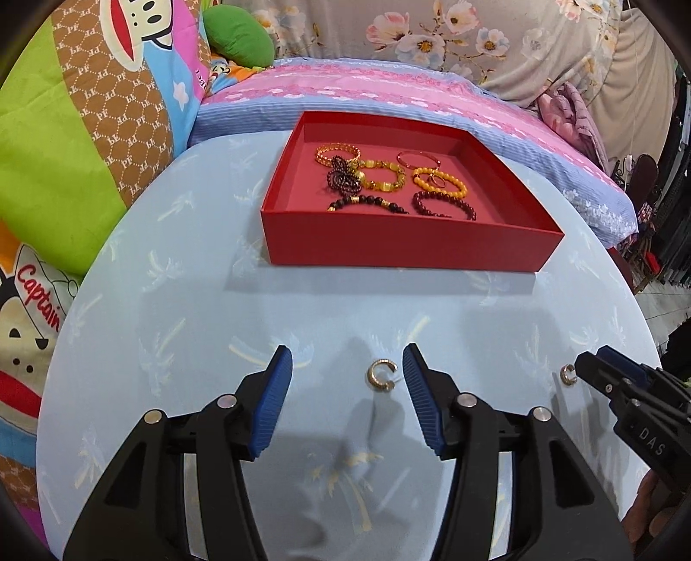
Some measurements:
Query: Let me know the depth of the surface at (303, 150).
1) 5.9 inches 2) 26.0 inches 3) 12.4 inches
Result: 3)
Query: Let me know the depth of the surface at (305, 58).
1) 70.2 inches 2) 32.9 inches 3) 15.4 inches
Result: 2)
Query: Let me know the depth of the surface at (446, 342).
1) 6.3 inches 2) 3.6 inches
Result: 1)
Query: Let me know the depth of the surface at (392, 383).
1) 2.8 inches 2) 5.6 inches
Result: 2)
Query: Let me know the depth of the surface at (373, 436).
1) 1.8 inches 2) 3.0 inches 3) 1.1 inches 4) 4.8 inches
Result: 4)
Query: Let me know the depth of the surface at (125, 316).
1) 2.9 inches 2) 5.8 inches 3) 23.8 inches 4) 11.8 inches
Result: 2)
